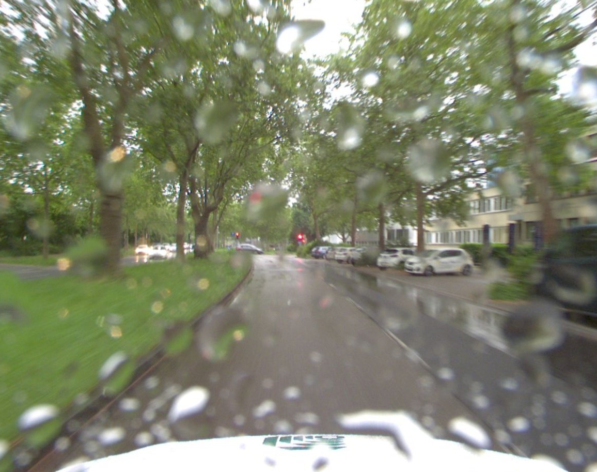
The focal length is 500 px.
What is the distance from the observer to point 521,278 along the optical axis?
14.1 m

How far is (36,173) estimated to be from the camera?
36.9m

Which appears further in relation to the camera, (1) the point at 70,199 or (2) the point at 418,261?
(1) the point at 70,199

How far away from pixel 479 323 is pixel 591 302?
6.61ft

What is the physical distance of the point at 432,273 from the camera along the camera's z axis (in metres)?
25.7

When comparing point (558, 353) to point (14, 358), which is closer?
point (14, 358)

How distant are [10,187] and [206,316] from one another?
123 feet

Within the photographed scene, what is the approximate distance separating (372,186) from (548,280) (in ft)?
93.1

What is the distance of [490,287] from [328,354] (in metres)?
9.67

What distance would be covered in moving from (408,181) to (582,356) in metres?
29.0

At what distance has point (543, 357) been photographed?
6960 millimetres

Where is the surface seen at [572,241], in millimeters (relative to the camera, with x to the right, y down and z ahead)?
(5449, 114, 9968)

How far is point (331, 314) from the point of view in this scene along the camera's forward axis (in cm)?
1101

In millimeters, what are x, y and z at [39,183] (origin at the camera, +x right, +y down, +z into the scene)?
(-22287, -4420, 43148)

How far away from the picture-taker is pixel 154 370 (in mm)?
6185

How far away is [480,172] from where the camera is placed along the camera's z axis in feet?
96.6

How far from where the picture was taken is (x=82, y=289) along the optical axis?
10.8 metres

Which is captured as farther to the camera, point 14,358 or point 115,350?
point 115,350

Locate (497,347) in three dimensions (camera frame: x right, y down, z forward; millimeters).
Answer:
(3014, 1674, 7589)

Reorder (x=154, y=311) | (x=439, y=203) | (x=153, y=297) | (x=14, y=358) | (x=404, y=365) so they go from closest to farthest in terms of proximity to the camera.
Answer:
(x=14, y=358) < (x=404, y=365) < (x=154, y=311) < (x=153, y=297) < (x=439, y=203)

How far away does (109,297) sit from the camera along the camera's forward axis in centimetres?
976

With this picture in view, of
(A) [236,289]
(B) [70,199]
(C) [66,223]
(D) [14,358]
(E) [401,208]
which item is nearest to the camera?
(D) [14,358]

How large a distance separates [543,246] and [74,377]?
32.1ft
